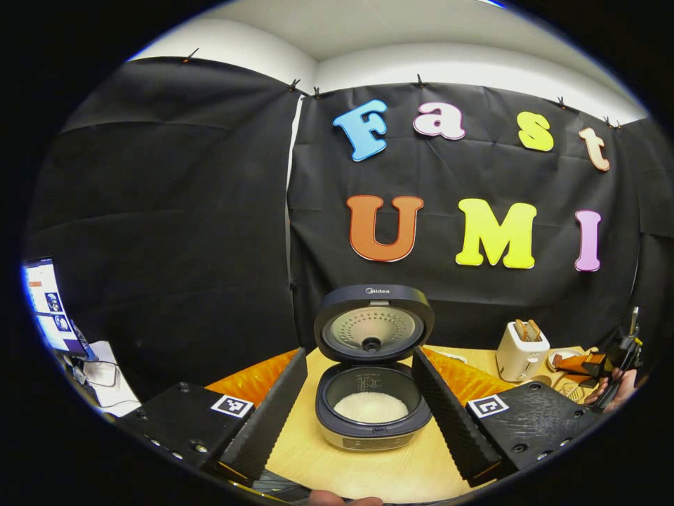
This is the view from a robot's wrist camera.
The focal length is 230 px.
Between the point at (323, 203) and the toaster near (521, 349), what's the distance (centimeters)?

Around 95.1 cm.

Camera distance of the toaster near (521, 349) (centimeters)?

Estimated at 38.8 cm.

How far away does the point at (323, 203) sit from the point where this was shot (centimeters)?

It's roughly 95.4 cm from the lens.

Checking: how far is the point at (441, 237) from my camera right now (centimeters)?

That's 78.2 cm.

